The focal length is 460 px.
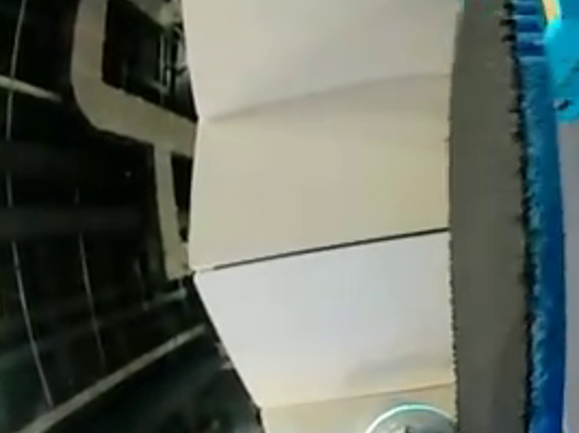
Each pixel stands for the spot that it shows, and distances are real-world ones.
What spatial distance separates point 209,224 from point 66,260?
4162 mm

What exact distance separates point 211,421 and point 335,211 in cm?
657.6

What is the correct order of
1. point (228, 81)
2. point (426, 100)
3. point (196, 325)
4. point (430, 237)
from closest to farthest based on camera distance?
1. point (430, 237)
2. point (426, 100)
3. point (228, 81)
4. point (196, 325)

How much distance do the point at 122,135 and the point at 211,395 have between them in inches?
168.31

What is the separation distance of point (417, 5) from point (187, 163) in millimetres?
5870

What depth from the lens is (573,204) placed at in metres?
0.630

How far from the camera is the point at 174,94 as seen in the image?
693.7 centimetres

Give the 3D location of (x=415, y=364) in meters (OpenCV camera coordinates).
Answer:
(0.519, 0.633, 1.814)

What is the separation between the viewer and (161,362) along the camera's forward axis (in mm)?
6403

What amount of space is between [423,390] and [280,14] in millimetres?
1756

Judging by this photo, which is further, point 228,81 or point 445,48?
point 228,81

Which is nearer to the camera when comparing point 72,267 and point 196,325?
point 72,267

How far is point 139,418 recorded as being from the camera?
579.0cm

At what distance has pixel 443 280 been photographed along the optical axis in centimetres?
162.8

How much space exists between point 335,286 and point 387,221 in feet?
1.036

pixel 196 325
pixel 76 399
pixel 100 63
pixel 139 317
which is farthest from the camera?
pixel 196 325

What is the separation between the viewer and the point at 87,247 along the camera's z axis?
5497 mm

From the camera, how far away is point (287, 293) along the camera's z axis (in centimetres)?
174.4

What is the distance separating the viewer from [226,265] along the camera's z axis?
173.4cm

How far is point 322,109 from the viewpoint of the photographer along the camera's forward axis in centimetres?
184.4

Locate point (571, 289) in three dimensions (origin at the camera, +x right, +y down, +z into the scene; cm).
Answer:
(48.3, 12.0, 67.2)

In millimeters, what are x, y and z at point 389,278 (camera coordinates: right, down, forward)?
(369, 229, 1653)

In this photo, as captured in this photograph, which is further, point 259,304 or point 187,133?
point 187,133
